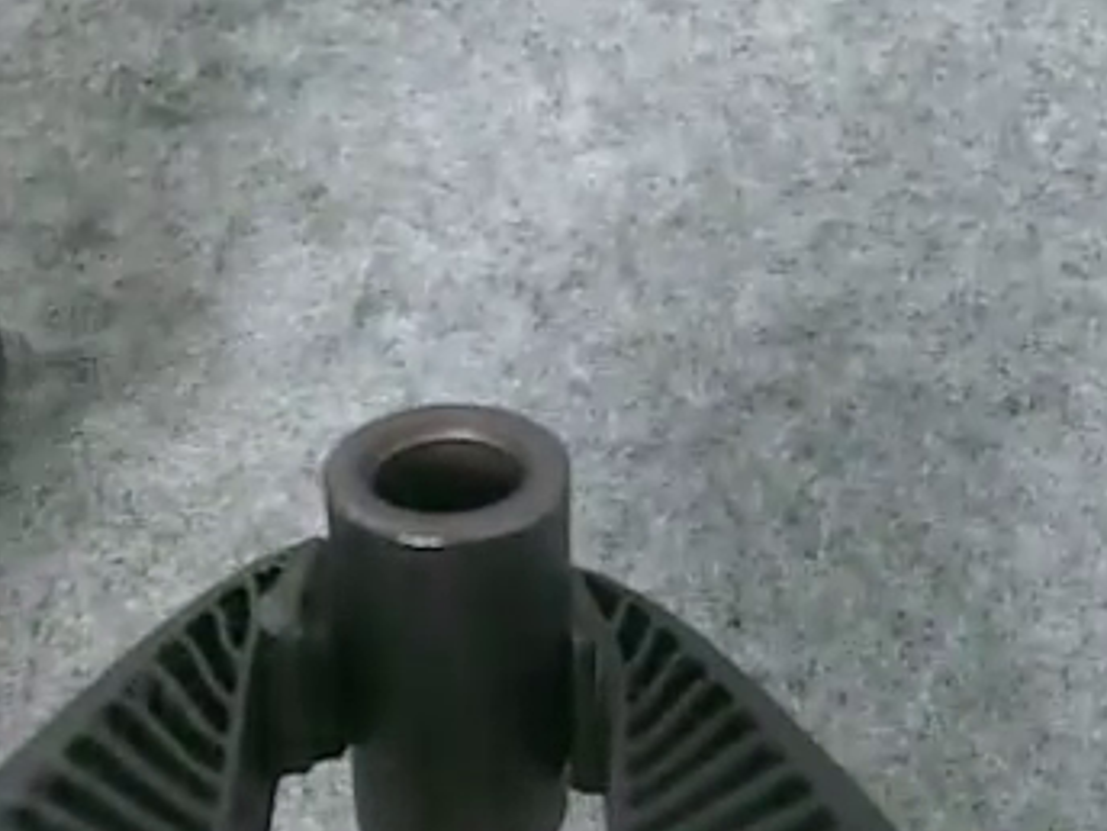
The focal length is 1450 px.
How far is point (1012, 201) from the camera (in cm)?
25.1
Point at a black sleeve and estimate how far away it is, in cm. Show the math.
Position in the image: (448, 723)
Opposite edges: (333, 644), (571, 644)
Apparent span = 571 - 333 = 238 px
True span ≈ 1.9 cm
Distance from the camera = focal length * true span / apparent span = 1450 * 1.9 / 238 = 11.6 cm
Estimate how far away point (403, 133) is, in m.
0.269
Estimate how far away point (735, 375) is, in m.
0.243
